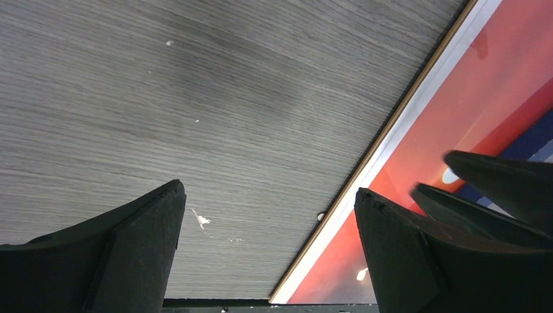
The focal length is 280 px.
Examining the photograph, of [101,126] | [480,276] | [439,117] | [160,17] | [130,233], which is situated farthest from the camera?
[439,117]

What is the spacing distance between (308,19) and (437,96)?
11.6 cm

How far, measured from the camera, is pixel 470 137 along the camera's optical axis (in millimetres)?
237

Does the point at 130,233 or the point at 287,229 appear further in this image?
the point at 287,229

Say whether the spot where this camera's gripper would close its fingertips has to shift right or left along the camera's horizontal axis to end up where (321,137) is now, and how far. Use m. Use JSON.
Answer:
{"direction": "right", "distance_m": 0.035}

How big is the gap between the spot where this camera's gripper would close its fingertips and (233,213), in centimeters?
7.9

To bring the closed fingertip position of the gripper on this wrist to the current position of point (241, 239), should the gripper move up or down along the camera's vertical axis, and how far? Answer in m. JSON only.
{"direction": "down", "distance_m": 0.051}

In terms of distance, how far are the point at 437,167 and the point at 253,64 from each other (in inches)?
7.41

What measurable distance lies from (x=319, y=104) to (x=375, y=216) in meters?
0.092

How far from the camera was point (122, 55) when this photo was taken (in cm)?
14.0

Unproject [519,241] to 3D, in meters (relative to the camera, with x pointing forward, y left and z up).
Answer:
(0.133, -0.116, -0.040)

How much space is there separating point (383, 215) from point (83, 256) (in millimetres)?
98

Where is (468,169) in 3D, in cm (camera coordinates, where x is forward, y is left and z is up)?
(18.2, -12.5, -0.8)

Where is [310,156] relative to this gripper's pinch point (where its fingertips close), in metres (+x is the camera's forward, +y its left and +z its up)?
(0.057, -0.028, 0.019)

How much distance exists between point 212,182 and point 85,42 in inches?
4.22

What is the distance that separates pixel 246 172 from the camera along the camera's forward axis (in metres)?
0.200

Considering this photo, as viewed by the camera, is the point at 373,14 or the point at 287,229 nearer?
the point at 373,14

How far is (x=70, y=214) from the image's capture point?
7.15 inches

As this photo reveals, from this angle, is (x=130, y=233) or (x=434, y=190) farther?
(x=434, y=190)

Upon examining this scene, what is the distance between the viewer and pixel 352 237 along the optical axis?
0.269 m

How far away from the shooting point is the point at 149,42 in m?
0.140

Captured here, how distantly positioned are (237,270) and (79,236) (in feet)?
0.654

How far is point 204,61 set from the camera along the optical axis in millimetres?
152

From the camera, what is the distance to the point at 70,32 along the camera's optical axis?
0.130 meters

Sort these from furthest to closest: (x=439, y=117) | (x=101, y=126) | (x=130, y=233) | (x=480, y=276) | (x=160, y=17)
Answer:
1. (x=439, y=117)
2. (x=101, y=126)
3. (x=160, y=17)
4. (x=130, y=233)
5. (x=480, y=276)

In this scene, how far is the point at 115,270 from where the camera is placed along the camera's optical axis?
83 millimetres

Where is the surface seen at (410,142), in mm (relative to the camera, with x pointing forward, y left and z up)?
(223, -106, 12)
